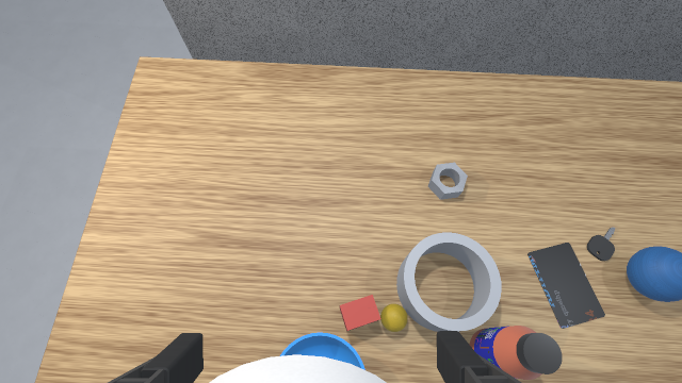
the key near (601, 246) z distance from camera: 43.0 cm
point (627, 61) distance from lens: 68.7 cm
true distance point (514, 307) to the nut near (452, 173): 16.7 cm
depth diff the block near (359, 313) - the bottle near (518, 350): 7.3 cm
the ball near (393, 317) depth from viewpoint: 37.4 cm
